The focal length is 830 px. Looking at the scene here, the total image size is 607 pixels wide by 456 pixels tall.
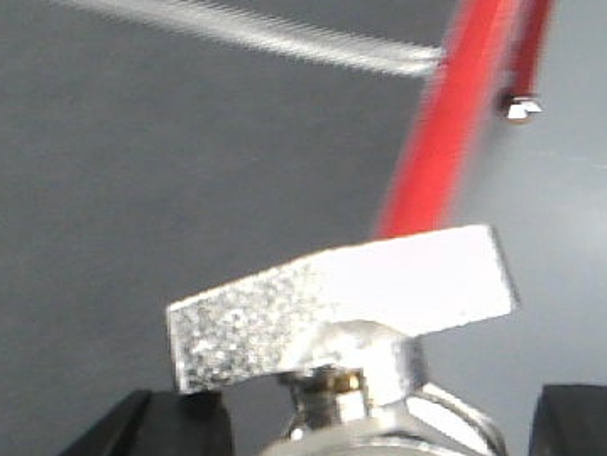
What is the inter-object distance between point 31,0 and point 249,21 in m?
0.177

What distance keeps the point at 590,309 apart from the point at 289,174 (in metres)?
0.824

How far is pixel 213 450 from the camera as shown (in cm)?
10.9

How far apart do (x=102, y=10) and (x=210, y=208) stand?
0.219m

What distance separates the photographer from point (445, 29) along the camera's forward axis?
2.044 ft

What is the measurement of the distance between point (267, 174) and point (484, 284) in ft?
1.426

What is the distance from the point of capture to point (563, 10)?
1519 millimetres

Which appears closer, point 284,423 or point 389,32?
point 284,423

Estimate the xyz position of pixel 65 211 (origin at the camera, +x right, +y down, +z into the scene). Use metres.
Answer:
(-0.152, -0.011, 0.550)

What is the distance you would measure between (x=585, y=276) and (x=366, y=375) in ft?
4.007

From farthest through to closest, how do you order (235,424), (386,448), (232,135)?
1. (232,135)
2. (235,424)
3. (386,448)

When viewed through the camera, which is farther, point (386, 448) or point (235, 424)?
point (235, 424)

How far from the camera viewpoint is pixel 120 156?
57.7 centimetres

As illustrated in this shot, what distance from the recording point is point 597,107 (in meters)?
1.411

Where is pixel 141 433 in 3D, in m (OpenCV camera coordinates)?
(-0.021, 0.027, 0.115)

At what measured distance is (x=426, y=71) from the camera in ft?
1.971

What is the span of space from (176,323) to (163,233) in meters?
0.415

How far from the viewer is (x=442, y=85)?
0.592m

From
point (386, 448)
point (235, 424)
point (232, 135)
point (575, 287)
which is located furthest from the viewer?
point (575, 287)

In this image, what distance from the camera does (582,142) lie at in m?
1.380

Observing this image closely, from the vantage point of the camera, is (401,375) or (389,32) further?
(389,32)

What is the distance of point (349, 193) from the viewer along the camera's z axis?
54.3cm

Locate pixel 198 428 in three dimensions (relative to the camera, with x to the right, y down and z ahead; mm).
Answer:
(-14, 26, 112)
